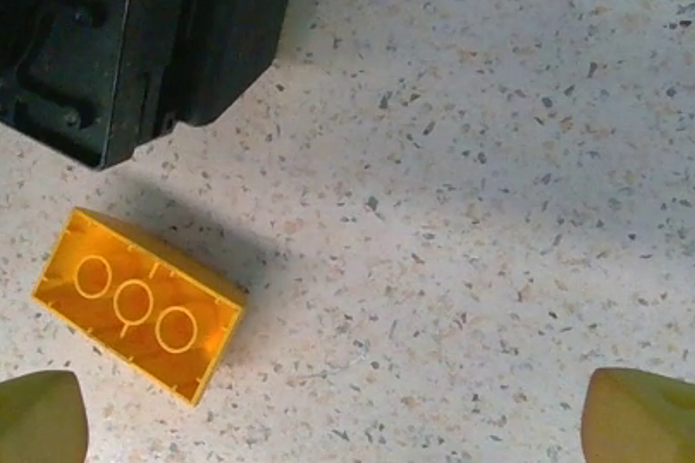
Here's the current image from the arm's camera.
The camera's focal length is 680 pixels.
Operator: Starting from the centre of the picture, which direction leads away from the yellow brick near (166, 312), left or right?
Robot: Right
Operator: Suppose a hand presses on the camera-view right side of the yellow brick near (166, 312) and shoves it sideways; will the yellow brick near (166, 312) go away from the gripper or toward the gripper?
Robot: Away from the gripper
